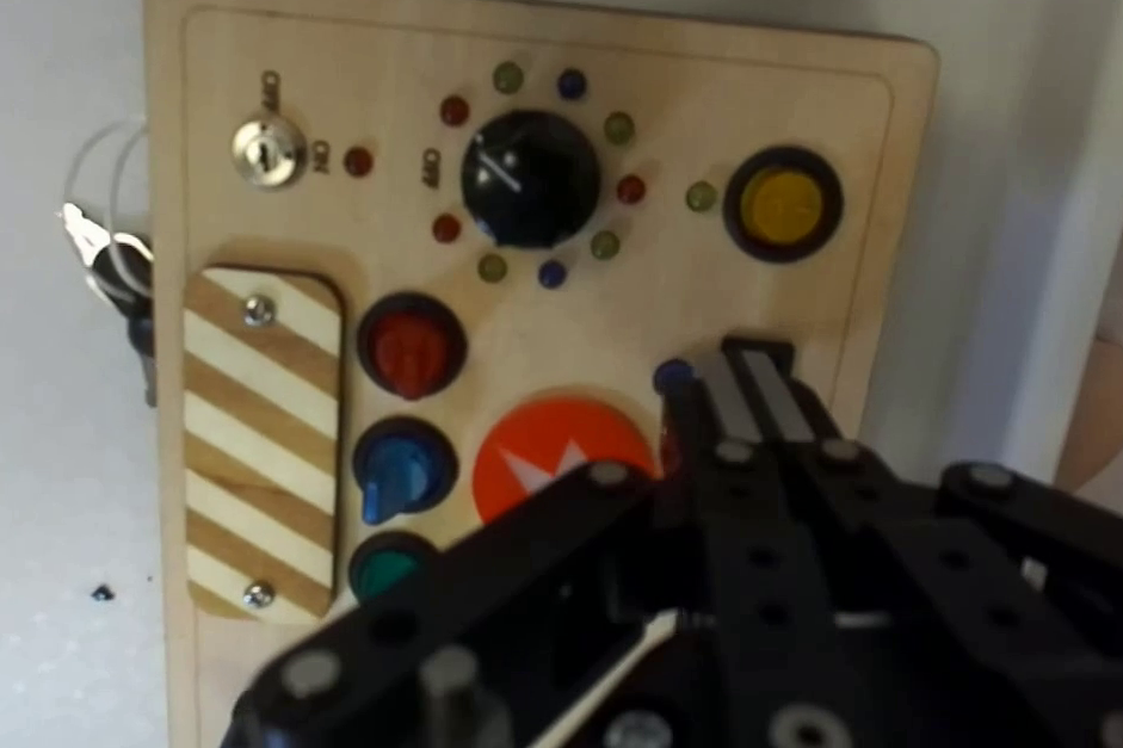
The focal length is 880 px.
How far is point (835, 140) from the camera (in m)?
0.167
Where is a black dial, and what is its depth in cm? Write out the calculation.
Location: (529, 178)
Endpoints: (461, 180), (602, 180)
Size in pixels = 602 - 461 = 141 px
Physical size ≈ 2.7 cm
Distance = focal length · physical size / size in pixels = 880 · 2.7 / 141 = 16.9 cm
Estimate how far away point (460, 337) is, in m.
0.180
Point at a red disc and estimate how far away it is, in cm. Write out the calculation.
Location: (555, 449)
Endpoints: (471, 471), (634, 421)
Size in pixels = √((634 - 471)² + (471 - 421)²) = 170 px
Physical size ≈ 3.7 cm
Distance = focal length · physical size / size in pixels = 880 · 3.7 / 170 = 19.2 cm
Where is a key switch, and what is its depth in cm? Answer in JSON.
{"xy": [267, 152], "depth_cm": 16.9}
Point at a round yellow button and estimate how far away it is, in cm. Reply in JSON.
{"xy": [784, 206], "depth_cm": 16.9}
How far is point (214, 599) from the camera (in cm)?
19.7
